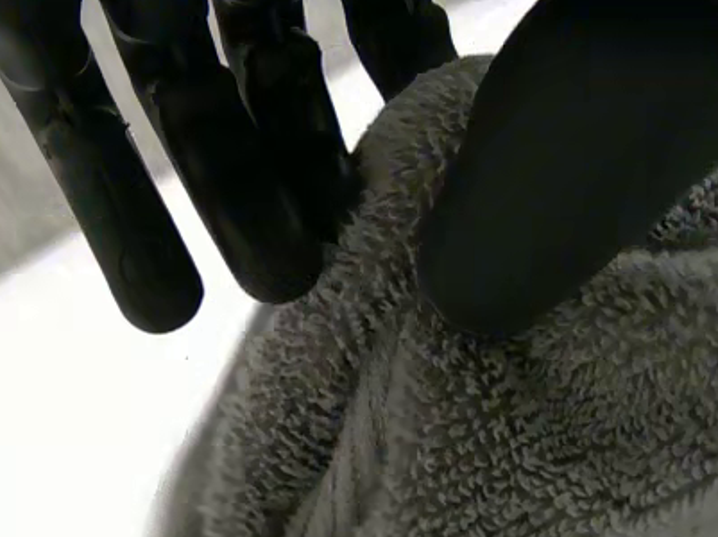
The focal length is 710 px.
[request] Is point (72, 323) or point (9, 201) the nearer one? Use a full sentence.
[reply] From the camera's viewpoint, the closer of point (72, 323) and point (9, 201) is point (72, 323).
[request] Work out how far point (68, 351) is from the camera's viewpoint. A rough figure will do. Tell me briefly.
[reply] Point (68, 351) sits 0.45 metres from the camera.
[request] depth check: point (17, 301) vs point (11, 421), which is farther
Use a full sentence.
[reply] Out of point (17, 301) and point (11, 421), the one further from the camera is point (17, 301).
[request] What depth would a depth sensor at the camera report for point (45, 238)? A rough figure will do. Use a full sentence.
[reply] The distance between the camera and point (45, 238) comes out to 0.65 metres.
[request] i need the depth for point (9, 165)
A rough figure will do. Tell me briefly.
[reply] Point (9, 165) lies at roughly 0.62 metres from the camera.
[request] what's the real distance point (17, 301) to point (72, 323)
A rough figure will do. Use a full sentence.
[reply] The segment joining point (17, 301) and point (72, 323) has a length of 0.10 metres.
